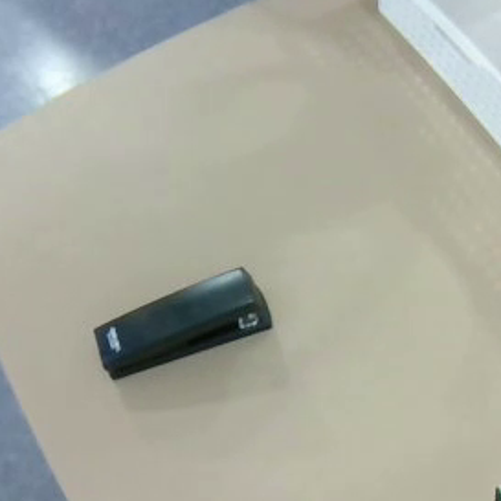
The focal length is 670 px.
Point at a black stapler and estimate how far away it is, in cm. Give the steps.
Position in the image: (222, 311)
Endpoints: (99, 350), (263, 295)
Apparent span = √((263 − 99)² + (350 − 295)²) = 173 px
Real span ≈ 11.5 cm
Distance = focal length × real span ÷ apparent span = 670 × 11.5 ÷ 173 = 44.5 cm
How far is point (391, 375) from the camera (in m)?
0.458
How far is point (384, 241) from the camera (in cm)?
48.9
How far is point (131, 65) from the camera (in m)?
0.549
